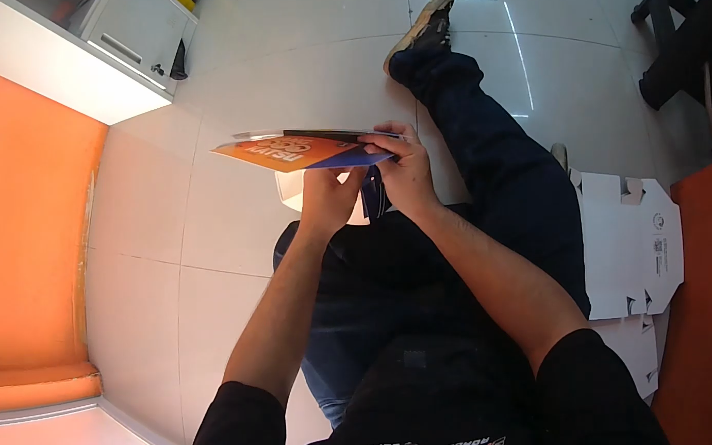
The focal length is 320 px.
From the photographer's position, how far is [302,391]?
47.8 centimetres

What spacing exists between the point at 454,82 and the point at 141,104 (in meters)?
2.556

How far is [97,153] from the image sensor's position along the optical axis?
0.927 m

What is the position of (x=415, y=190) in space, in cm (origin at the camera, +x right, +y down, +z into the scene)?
(7.5, -3.9, 39.2)

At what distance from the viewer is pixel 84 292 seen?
0.850 metres

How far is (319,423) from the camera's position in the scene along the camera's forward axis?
45.4 cm

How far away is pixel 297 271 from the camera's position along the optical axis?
0.366m

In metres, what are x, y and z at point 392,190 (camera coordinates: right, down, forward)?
(0.047, -0.041, 0.405)

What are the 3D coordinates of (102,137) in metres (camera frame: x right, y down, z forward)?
(-1.023, -0.344, 0.941)

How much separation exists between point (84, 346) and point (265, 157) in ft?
3.861

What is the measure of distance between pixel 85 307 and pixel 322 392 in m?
1.055

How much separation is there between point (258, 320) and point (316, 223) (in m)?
0.137

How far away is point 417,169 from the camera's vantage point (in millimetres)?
392

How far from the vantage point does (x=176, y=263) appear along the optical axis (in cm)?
75.0

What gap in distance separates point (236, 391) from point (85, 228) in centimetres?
108.0

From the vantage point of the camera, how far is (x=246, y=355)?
336 mm

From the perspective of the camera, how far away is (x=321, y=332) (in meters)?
0.456
